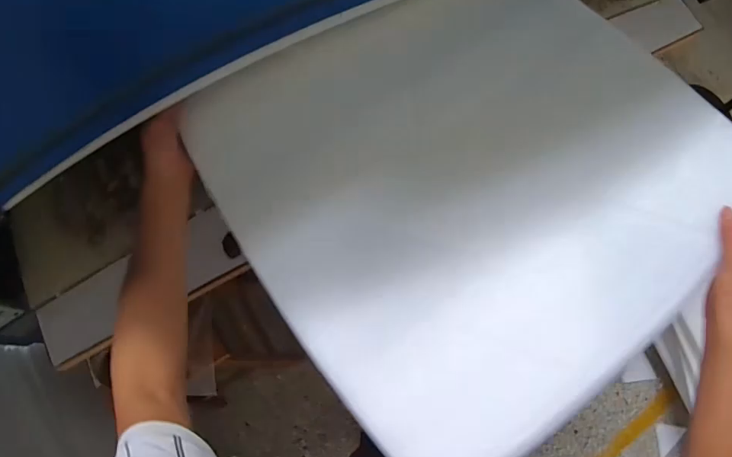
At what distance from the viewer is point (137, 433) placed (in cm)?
33.3

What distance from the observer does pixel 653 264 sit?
390 millimetres

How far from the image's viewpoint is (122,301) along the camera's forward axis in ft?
1.474

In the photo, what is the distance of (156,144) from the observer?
1.693 feet

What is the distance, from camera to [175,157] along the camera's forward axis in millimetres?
515

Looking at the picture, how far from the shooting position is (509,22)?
487mm

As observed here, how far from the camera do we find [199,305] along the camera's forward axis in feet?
2.874

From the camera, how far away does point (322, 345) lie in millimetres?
439

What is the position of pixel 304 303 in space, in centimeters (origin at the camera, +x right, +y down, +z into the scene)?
(-6.0, 7.3, 44.8)

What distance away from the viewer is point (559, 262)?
1.356 feet

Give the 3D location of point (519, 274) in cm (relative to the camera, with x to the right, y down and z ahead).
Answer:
(14.2, 4.4, 41.8)

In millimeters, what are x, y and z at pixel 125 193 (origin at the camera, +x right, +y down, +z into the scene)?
(-386, -48, 676)
